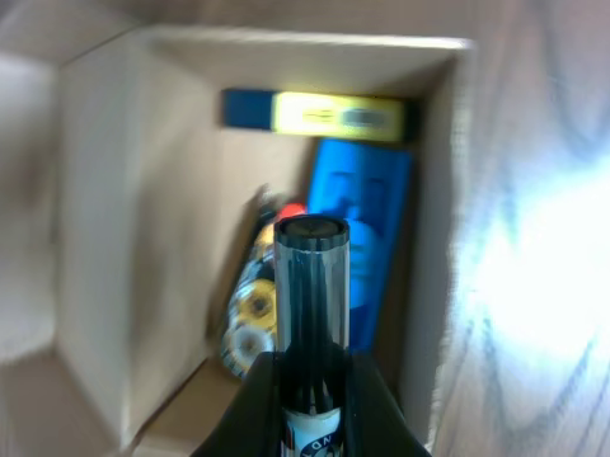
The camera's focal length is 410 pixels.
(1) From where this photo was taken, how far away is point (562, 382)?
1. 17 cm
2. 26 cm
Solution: 2. 26 cm
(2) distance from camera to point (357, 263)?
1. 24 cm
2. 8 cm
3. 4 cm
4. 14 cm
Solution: 1. 24 cm
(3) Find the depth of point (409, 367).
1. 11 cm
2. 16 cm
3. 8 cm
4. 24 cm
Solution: 4. 24 cm
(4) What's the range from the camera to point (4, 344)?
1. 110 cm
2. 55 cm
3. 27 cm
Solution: 3. 27 cm
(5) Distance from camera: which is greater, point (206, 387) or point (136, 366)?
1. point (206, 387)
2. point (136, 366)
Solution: 1. point (206, 387)
